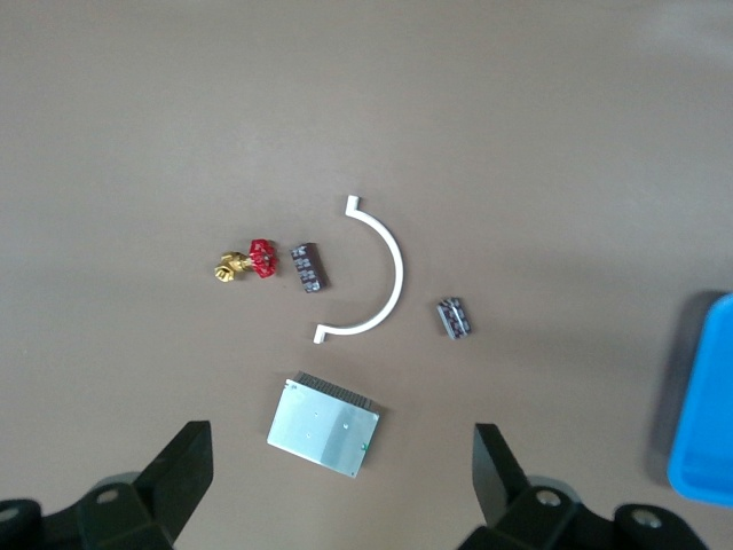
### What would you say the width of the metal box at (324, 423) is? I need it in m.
0.130

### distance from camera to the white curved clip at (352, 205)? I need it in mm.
558

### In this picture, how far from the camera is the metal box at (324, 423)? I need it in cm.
58.6

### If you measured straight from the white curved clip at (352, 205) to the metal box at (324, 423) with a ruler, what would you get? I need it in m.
0.287

